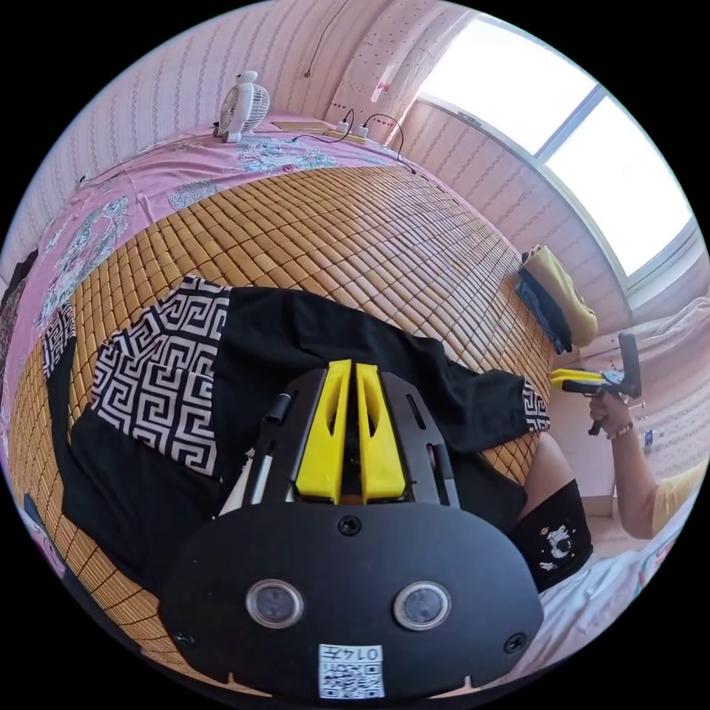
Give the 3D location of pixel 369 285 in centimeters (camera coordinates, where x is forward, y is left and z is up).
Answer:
(28.9, -1.6, 11.2)

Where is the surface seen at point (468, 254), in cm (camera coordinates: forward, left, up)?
(42.9, -27.0, 26.5)

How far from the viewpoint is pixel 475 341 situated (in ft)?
1.05

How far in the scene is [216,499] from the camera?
0.469 ft

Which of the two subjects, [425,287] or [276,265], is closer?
[276,265]

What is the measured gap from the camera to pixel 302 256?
0.27 m

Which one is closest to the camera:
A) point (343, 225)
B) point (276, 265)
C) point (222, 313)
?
point (222, 313)

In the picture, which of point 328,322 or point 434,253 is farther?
point 434,253

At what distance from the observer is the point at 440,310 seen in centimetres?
31.7

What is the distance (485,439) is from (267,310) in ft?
1.08

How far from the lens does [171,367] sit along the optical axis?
16.1cm

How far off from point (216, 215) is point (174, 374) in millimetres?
283

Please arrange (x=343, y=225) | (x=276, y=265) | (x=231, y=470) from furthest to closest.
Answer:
(x=343, y=225) → (x=276, y=265) → (x=231, y=470)

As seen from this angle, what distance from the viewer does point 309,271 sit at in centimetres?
26.5

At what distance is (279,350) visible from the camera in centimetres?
20.8

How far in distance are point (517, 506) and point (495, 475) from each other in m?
0.08

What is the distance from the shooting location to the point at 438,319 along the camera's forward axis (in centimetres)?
30.9

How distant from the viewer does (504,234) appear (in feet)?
3.02

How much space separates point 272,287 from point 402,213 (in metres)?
0.36

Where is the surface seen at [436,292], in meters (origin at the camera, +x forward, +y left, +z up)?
(0.331, -0.135, 0.121)

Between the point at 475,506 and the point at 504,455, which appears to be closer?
the point at 475,506

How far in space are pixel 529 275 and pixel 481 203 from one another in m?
0.91

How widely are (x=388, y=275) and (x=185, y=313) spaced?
28.5 centimetres
